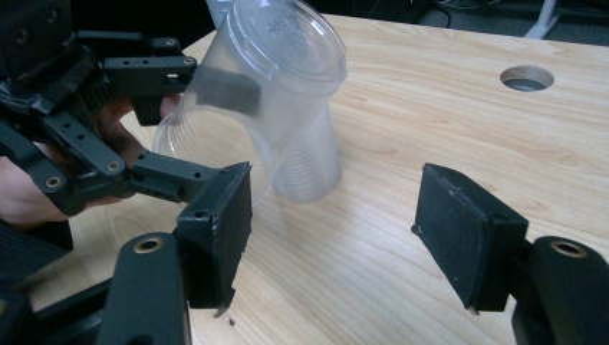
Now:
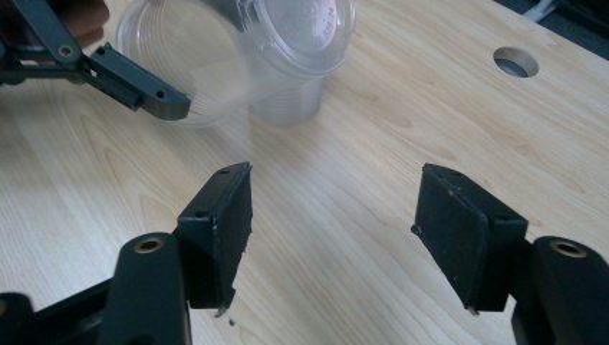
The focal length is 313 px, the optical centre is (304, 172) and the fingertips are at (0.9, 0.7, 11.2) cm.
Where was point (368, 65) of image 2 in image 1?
[378, 123]
